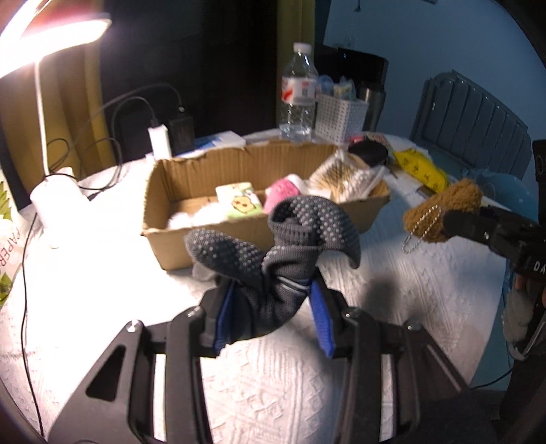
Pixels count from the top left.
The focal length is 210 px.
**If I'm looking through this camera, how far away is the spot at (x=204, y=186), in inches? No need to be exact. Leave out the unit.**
11

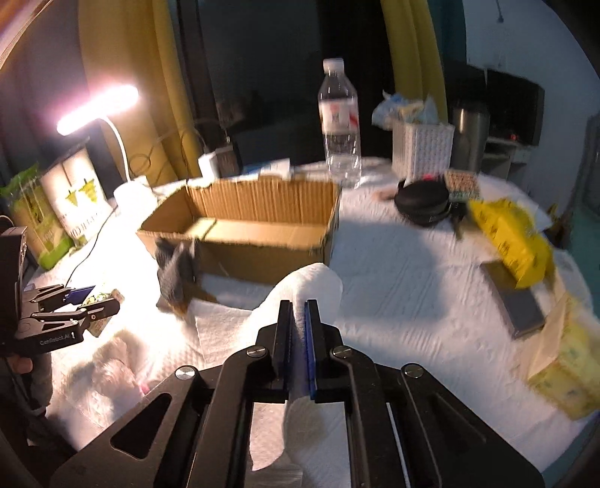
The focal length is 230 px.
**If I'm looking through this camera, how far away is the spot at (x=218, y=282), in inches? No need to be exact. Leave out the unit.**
10

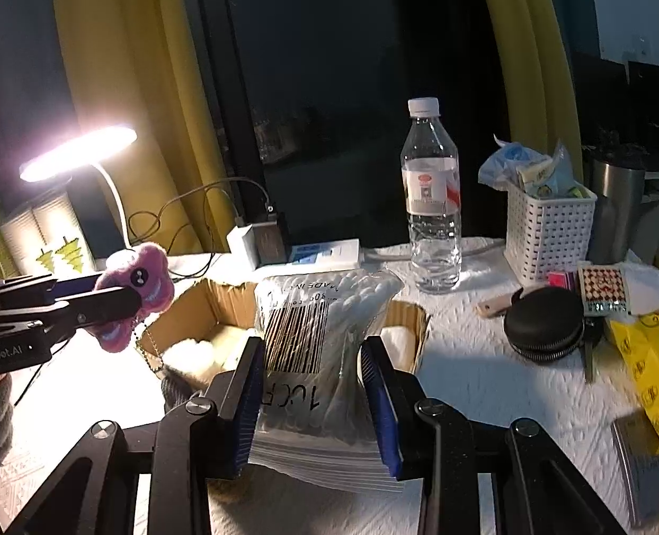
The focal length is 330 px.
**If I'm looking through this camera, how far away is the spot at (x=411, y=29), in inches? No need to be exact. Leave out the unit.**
27

